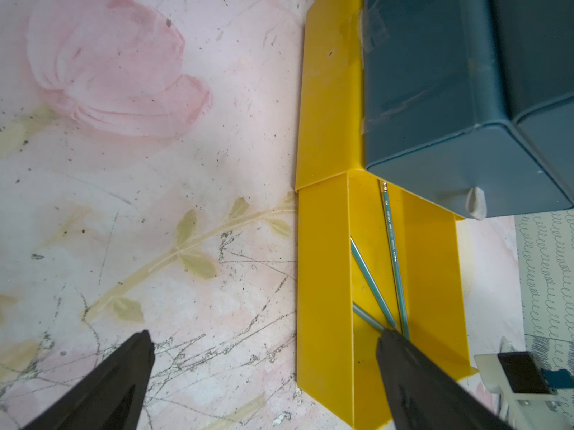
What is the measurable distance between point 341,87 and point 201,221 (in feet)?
0.503

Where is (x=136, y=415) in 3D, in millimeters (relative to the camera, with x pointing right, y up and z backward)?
(-53, -66, -81)

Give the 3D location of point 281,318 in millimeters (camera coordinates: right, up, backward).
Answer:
(-5, -83, -210)

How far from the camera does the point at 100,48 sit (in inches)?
5.85

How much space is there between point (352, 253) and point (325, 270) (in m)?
0.084

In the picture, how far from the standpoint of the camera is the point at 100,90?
0.146 m

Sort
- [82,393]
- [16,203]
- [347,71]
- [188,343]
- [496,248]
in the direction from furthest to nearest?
[496,248]
[347,71]
[188,343]
[16,203]
[82,393]

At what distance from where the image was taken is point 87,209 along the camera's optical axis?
134mm

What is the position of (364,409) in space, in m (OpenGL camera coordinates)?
(0.054, -0.128, -0.179)

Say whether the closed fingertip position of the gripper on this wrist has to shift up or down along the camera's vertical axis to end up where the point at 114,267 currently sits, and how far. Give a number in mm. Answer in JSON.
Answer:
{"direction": "up", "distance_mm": 18}

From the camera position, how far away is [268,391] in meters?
0.193

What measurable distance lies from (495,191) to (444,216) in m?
0.103

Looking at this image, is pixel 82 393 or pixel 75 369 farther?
pixel 75 369

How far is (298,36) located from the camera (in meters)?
0.272

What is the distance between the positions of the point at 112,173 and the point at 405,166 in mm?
191

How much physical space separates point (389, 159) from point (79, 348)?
210 mm

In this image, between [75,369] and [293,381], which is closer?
[75,369]

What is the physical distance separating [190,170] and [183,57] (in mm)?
87

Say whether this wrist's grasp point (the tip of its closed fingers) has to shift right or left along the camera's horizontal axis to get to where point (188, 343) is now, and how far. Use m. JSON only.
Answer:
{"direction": "left", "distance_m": 0.059}

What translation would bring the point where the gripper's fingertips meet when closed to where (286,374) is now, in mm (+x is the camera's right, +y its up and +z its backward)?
(7, -77, -110)

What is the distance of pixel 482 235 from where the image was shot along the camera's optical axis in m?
0.534

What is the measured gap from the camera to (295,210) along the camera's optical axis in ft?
0.773

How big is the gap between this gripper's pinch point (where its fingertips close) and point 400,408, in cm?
5.0

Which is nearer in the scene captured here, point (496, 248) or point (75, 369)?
point (75, 369)

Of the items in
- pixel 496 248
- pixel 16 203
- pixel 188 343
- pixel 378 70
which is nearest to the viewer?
pixel 16 203

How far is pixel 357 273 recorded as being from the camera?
0.883 feet

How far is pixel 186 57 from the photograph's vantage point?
18.6cm
